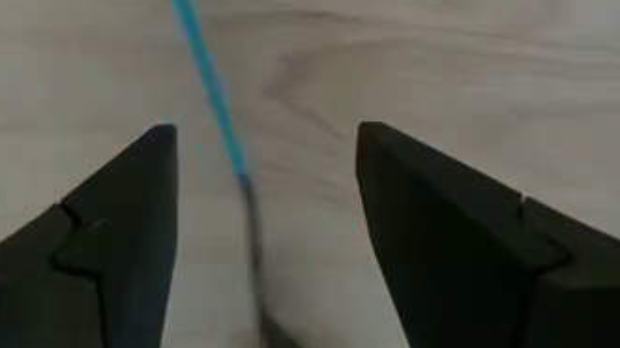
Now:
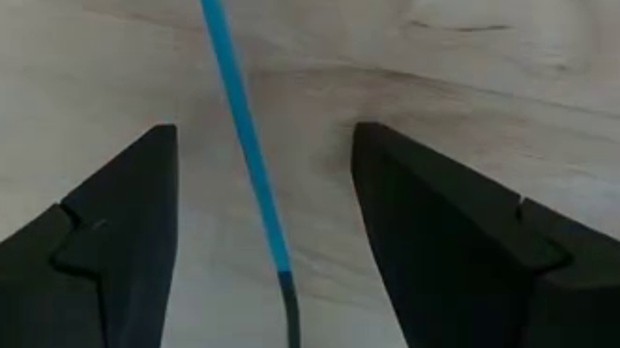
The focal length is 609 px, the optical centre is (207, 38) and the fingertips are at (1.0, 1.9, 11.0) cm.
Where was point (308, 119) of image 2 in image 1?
[254, 55]
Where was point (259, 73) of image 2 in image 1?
[212, 21]
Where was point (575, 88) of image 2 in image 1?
[458, 16]
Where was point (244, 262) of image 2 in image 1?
[206, 175]
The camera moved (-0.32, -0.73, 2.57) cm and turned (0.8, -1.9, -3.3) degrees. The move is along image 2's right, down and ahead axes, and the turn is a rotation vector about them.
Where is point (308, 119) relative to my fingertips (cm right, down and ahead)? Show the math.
Match in image 1: (254, 55)
Lens distortion: small
With the camera's turn undone = (254, 55) rotated by (-0.8, 1.9, 3.3) degrees = (273, 67)
Shift in y = 67 - 119 = -52 px
Pixels from centre = 67 - 38 = 29 px
Depth = (focal length · move down - pixels from centre · move ahead) / shift = (609 · (-0.73) - 29 · 2.57) / (-52) = (-444.57 - 74.53) / (-52) = -519.1 / (-52) = 10.0 cm
Right of the camera = (x - centre x) · depth / focal length = (308 - 207) · 10.0 / 609 = 1.7 cm
Down from the camera = (y - centre y) · depth / focal length = (119 - 38) · 10.0 / 609 = 1.3 cm
Offset = (right, down, depth) - fingertips = (1.7, 1.3, 10.0) - (1.0, 1.9, 11.0) = (0.7, -0.6, -1.0) cm
Would the fingertips close on that exact spot? yes
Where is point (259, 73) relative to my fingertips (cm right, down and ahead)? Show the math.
Match in image 1: (212, 21)
Lens distortion: small
With the camera's turn undone = (212, 21) rotated by (-0.8, 1.9, 3.3) degrees = (233, 30)
Shift in y = 30 - 73 = -43 px
Pixels from centre = 30 - 38 = -8 px
Depth = (focal length · move down - pixels from centre · move ahead) / shift = (609 · (-0.73) - (-8) · 2.57) / (-43) = (-444.57 - (-20.56)) / (-43) = -424.01 / (-43) = 9.9 cm
Right of the camera = (x - centre x) · depth / focal length = (259 - 207) · 9.9 / 609 = 0.8 cm
Down from the camera = (y - centre y) · depth / focal length = (73 - 38) · 9.9 / 609 = 0.6 cm
Offset = (right, down, depth) - fingertips = (0.8, 0.6, 9.9) - (1.0, 1.9, 11.0) = (-0.2, -1.3, -1.1) cm
Would the fingertips close on that exact spot? maybe
